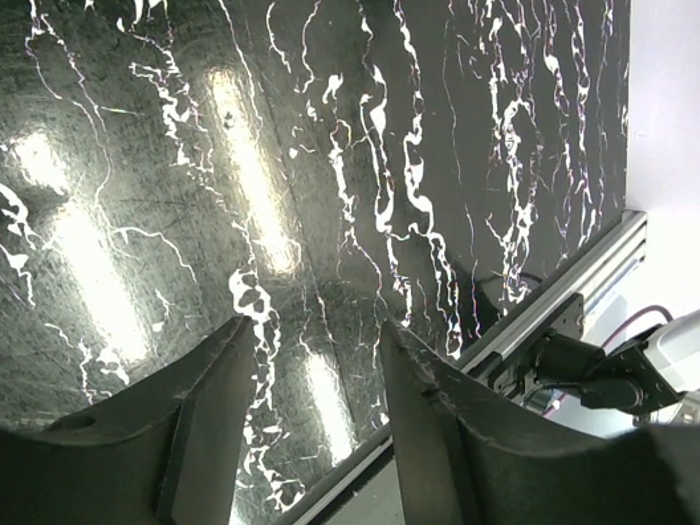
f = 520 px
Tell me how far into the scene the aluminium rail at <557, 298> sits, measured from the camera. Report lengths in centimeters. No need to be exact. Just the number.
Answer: 64
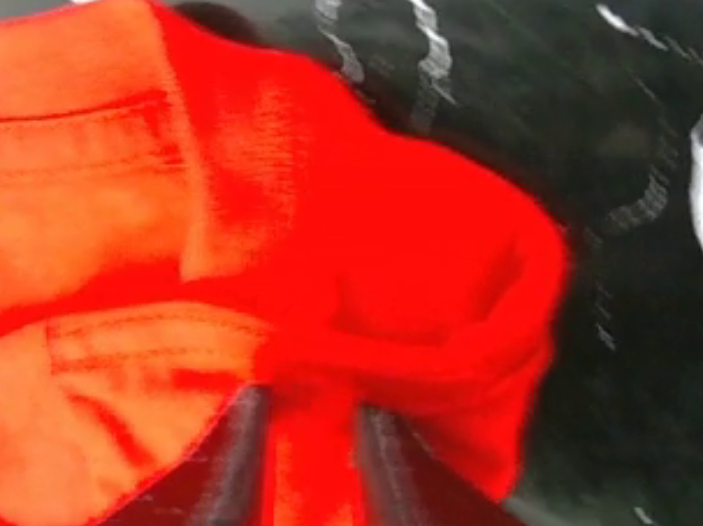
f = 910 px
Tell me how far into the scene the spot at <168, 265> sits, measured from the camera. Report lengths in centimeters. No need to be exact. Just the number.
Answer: 15
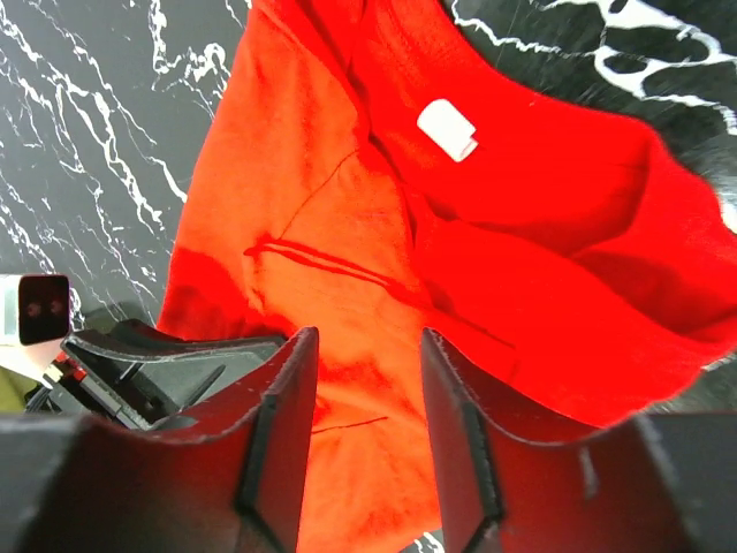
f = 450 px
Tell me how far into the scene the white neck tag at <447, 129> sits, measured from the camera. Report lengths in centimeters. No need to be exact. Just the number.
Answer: 19
